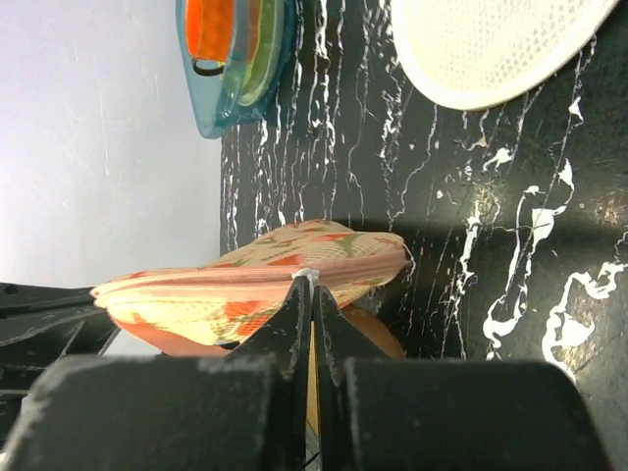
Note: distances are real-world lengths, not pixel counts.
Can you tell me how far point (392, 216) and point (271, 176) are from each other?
0.905 ft

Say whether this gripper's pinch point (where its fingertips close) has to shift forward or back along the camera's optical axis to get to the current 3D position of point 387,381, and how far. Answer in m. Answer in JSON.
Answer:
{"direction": "back", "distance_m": 0.110}

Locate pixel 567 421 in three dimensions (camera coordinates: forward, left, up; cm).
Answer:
(3.0, -2.0, -1.5)

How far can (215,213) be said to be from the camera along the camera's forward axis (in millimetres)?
886

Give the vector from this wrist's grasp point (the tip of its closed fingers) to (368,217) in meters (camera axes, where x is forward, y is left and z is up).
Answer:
(0.216, -0.050, 0.041)

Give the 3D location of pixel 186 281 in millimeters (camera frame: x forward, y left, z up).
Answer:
(162, 55, -17)

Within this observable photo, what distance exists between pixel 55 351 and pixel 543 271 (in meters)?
0.318

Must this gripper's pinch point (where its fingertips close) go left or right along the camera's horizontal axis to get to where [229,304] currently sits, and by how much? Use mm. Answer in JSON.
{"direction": "left", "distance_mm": 34}

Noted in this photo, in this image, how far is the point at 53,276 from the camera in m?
0.769

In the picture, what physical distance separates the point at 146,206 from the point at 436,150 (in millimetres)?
694

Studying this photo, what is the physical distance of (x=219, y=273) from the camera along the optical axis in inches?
6.21

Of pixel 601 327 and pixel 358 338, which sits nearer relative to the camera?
pixel 358 338

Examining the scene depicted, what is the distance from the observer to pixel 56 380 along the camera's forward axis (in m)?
0.033

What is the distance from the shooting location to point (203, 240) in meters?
0.893

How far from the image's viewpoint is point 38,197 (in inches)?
28.18

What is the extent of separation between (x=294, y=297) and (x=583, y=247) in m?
0.168

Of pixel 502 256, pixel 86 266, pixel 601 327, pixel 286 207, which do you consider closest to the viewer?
pixel 601 327

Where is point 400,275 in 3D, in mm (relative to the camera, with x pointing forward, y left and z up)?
(329, -71, -30)

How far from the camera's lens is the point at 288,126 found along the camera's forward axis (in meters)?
0.503

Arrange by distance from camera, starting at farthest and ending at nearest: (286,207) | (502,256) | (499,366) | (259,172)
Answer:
1. (259,172)
2. (286,207)
3. (502,256)
4. (499,366)

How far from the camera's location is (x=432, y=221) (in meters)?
0.293

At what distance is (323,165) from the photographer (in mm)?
432

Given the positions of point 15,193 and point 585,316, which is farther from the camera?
point 15,193

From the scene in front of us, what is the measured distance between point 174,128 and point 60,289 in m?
0.614

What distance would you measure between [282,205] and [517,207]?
0.353m

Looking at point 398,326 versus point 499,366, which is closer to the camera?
point 499,366

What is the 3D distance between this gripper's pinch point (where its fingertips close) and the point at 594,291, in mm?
153
